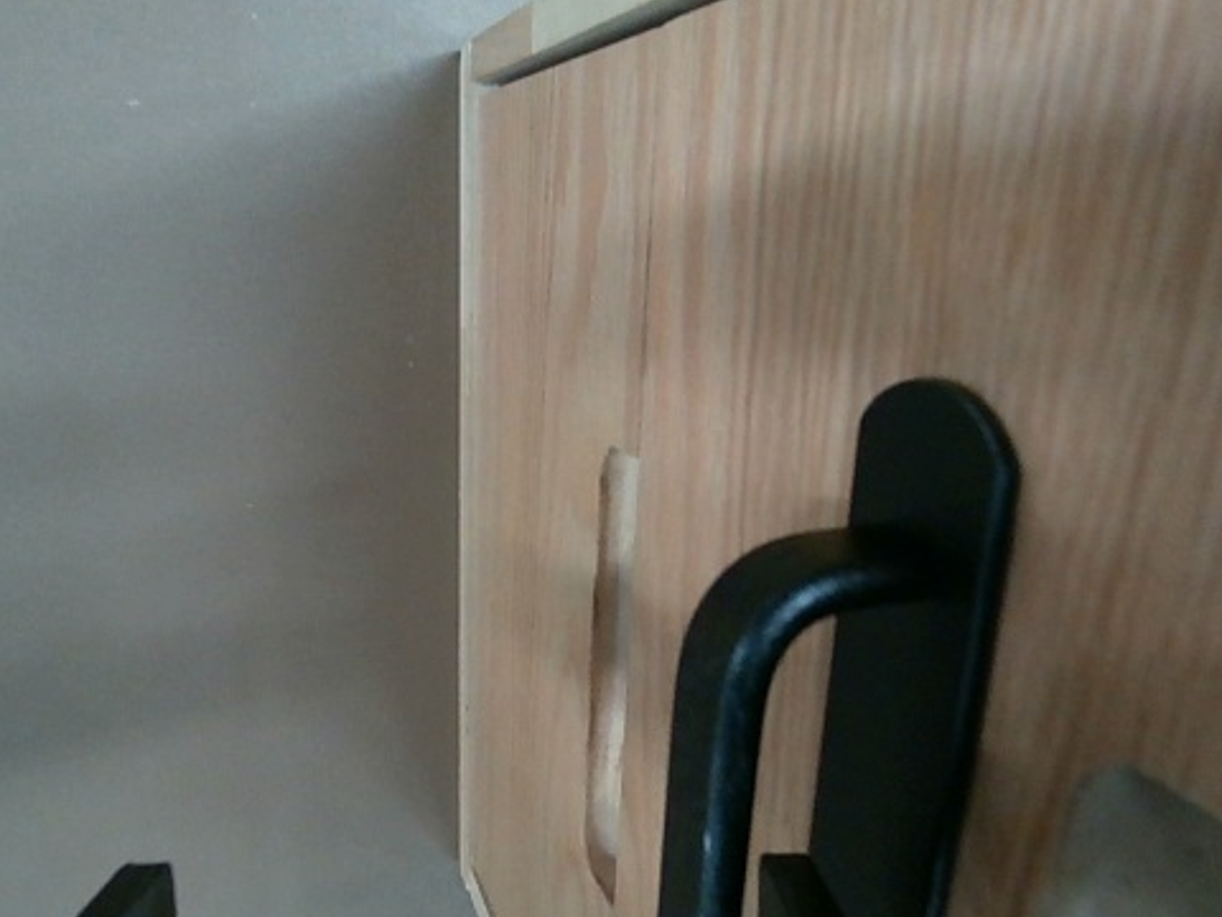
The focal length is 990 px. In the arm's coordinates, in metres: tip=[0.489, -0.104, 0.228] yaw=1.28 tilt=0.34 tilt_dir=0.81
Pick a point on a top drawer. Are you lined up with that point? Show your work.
Top drawer: pixel (1136, 396)
Spot straight below the gripper: (313, 473)
Error right in the picture ~ 0.058 m
Error up in the picture ~ 0.080 m
Picture right, in the arm's axes = (cos(yaw), sin(yaw)) = (cos(1.28), sin(1.28)) = (0.287, 0.958)
Picture up, in the arm's axes = (-sin(yaw), cos(yaw)) = (-0.958, 0.287)
Move = error right * picture right + error up * picture up = 0.058 * (0.287, 0.958) + 0.080 * (-0.958, 0.287) = (-0.060, 0.079) m
New position = tip + move = (0.489, -0.104) + (-0.060, 0.079) = (0.429, -0.025) m
Length of the move = sqrt((-0.060)**2 + 0.079**2) = 0.099 m
Lined up (within 0.02 m)? 0.099 >= 0.02, so no
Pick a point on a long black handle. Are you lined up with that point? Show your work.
Long black handle: pixel (709, 755)
Spot straight below the gripper: (313, 473)
Error right in the picture ~ 0.024 m
Error up in the picture ~ 0.031 m, after correcting for the viewing angle (in raw pixels, the point is below the landing spot)
Picture right, in the arm's axes = (cos(yaw), sin(yaw)) = (cos(1.28), sin(1.28)) = (0.287, 0.958)
Picture up, in the arm's axes = (-sin(yaw), cos(yaw)) = (-0.958, 0.287)
Move = error right * picture right + error up * picture up = 0.024 * (0.287, 0.958) + 0.031 * (-0.958, 0.287) = (-0.023, 0.032) m
New position = tip + move = (0.489, -0.104) + (-0.023, 0.032) = (0.466, -0.072) m
Length of the move = sqrt((-0.023)**2 + 0.032**2) = 0.039 m
Lined up (within 0.02 m)? 0.039 >= 0.02, so no
